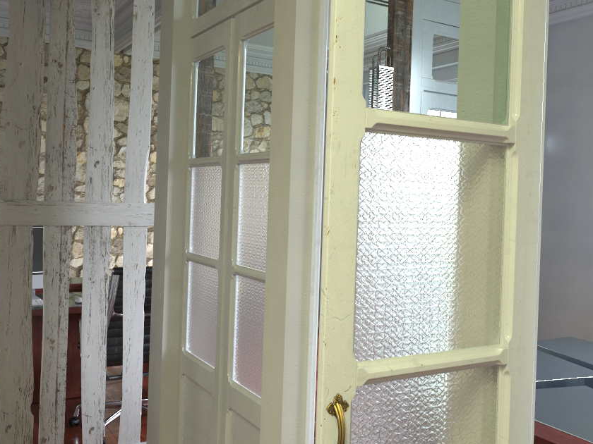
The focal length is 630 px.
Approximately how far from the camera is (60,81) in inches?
118

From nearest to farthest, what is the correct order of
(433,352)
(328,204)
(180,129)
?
(328,204) < (433,352) < (180,129)

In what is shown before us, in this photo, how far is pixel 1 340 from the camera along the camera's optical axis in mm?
2922

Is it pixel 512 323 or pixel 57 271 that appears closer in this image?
pixel 512 323

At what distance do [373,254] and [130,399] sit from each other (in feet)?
8.36

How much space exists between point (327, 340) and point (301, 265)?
929 millimetres

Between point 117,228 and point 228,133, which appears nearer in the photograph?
point 228,133

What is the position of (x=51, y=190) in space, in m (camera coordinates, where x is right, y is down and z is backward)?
(-1.19, -0.15, -3.00)

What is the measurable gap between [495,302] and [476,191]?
0.74ft

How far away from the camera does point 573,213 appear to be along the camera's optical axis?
4442 millimetres

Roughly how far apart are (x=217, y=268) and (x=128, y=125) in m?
1.06

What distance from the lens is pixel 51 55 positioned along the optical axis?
116 inches

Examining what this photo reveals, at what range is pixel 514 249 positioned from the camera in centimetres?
124

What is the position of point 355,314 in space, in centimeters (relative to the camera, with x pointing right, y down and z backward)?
(10, 16, -106)

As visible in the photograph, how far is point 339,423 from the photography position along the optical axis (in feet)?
3.34

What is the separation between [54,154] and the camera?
9.81 ft

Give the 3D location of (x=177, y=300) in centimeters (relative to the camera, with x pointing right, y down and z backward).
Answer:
(-55, 36, -291)

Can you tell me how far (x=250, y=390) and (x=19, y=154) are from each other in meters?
1.59

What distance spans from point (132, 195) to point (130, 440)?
1.27 meters

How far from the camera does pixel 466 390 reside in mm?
1207

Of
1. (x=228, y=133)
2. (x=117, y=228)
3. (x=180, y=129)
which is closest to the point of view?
(x=228, y=133)

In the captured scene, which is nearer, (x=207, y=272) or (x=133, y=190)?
(x=207, y=272)

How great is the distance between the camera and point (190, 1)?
2855 millimetres
